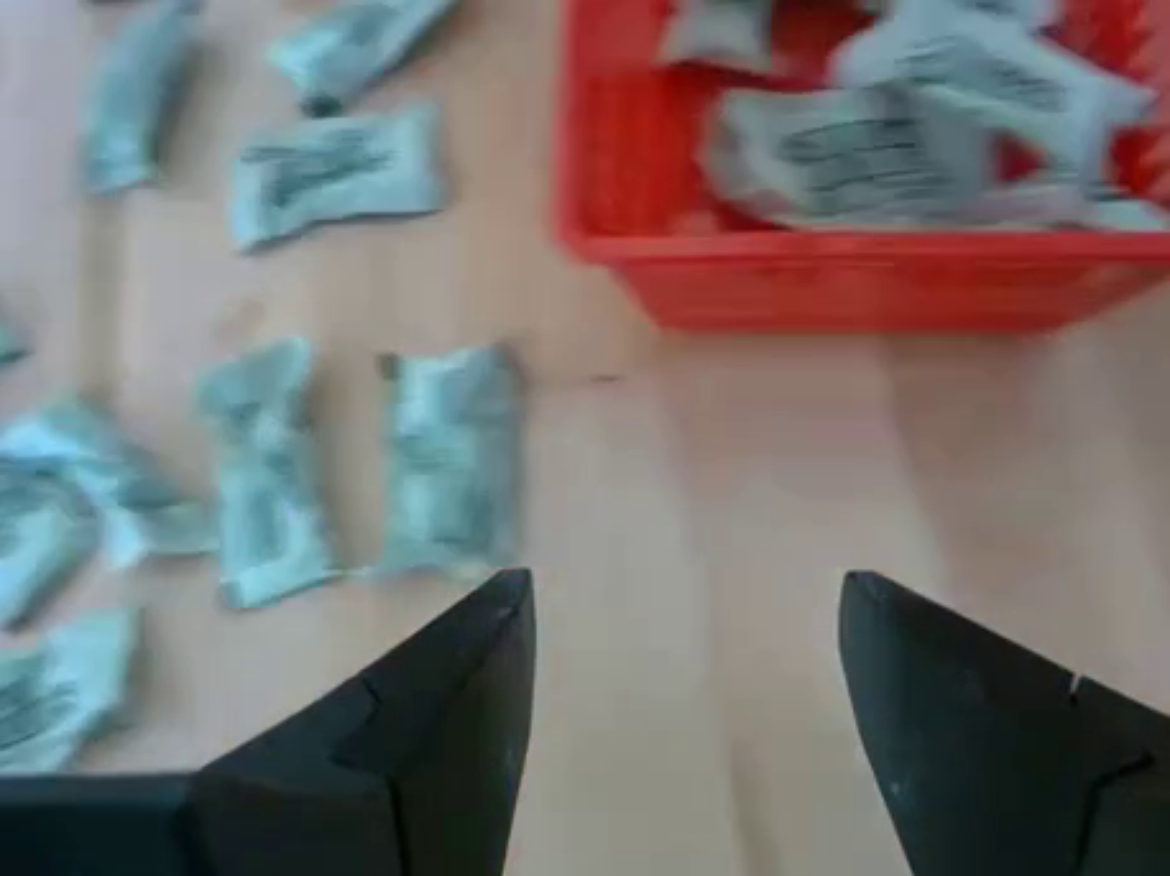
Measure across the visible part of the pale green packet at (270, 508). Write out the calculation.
True span ≈ 5.7 cm
Endpoints: (251, 352), (282, 598)
Apparent span = √((282 − 251)² + (598 − 352)²) = 248 px
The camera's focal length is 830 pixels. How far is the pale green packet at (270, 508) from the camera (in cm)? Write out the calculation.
Distance = focal length × true span ÷ apparent span = 830 × 5.7 ÷ 248 = 19.1 cm
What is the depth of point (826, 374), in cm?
17.9
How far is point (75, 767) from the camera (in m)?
0.171
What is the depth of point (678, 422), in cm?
18.0
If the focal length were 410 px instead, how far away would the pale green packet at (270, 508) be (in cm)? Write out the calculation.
Distance = focal length × true span ÷ apparent span = 410 × 5.7 ÷ 248 = 9.4 cm
